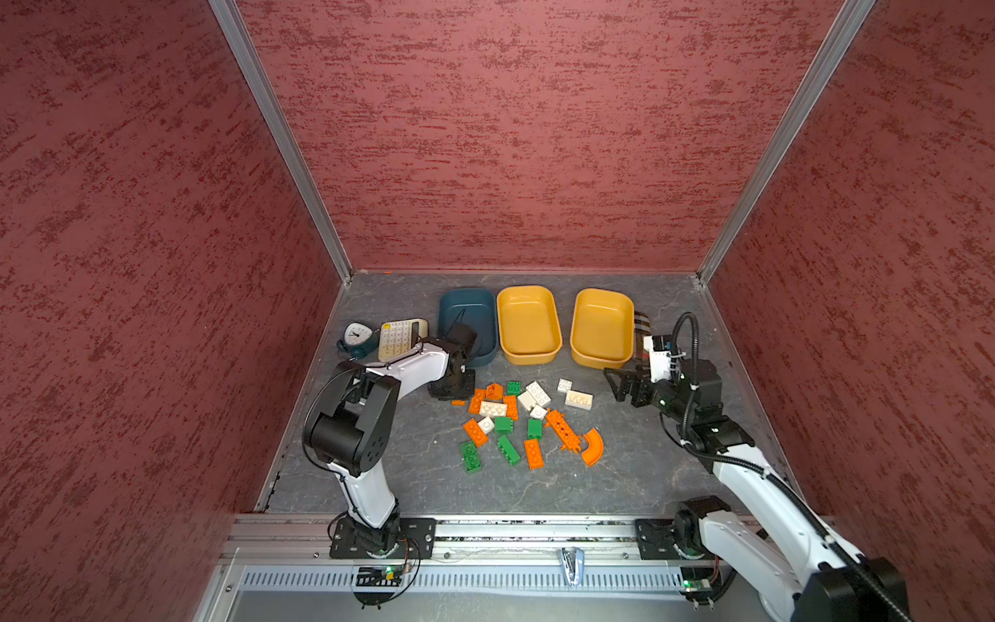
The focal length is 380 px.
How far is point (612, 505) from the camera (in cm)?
80.1
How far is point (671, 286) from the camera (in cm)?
122.6
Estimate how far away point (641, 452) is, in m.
0.873
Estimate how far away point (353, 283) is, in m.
1.226
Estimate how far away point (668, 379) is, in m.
0.747
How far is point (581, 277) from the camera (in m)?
1.243
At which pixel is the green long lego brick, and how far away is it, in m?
(509, 450), 0.846 m
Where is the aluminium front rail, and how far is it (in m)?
(270, 537), 0.760 m
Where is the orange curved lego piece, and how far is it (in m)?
(593, 453), 0.861 m
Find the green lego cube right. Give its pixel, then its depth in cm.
(534, 427), 87.9 cm
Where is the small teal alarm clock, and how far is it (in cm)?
(358, 341), 101.9 cm
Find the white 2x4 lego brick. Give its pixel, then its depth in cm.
(534, 394), 94.8 cm
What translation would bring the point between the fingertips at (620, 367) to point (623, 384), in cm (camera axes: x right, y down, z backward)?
-2.4, 1.9, 9.9
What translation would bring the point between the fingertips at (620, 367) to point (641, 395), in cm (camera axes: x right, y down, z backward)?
1.2, 4.1, 9.7
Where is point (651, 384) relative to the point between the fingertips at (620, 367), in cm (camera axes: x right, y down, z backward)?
3.0, 1.9, 10.1
